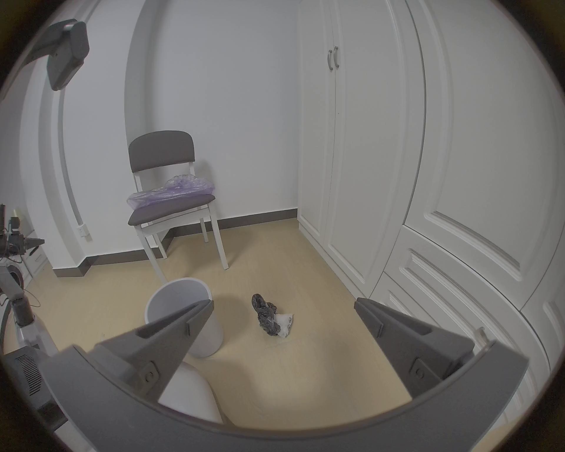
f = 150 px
Question: Range to point (338, 225)?
A. 130.1 cm B. 70.6 cm
Answer: B

Question: Range to point (253, 208)?
A. 366.1 cm B. 216.4 cm C. 127.9 cm
Answer: C

Question: Range to point (401, 183)?
A. 35.7 cm B. 71.8 cm
Answer: A

Question: Range to point (246, 147)?
A. 104.3 cm B. 55.0 cm
Answer: A

Question: Range to point (382, 129)?
A. 37.0 cm B. 71.4 cm
Answer: A

Question: Range to point (211, 180)?
A. 107.1 cm B. 51.6 cm C. 222.3 cm D. 24.8 cm
Answer: A

